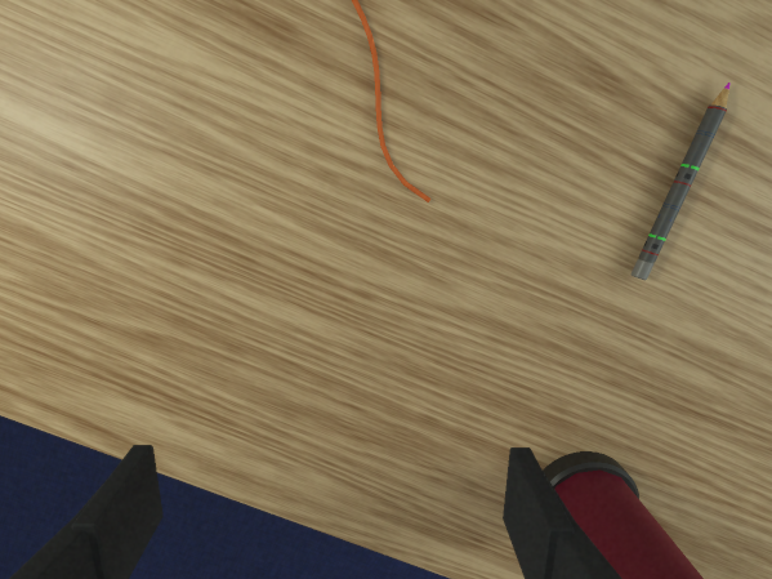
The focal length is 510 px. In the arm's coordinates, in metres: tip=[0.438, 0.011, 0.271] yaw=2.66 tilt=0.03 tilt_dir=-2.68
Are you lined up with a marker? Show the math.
Marker: at (681, 185)
Where the gripper would land: (347, 277)
Error right in the image ≈ 0.249 m
Error up in the image ≈ 0.072 m
Image right, in the arm's axes = (cos(yaw), sin(yaw)) = (cos(2.66), sin(2.66)) = (-0.886, 0.463)
Image up, in the arm's axes = (-sin(yaw), cos(yaw)) = (-0.463, -0.886)
Move = error right × image right + error up × image up = 0.249 × (-0.886, 0.463) + 0.072 × (-0.463, -0.886) = (-0.254, 0.051) m
New position = tip + move = (0.438, 0.011) + (-0.254, 0.051) = (0.184, 0.062) m
Distance to move = √((-0.254)² + 0.051²) = 0.259 m
Lined up (within 0.02 m)? 0.259 ≥ 0.02, so no
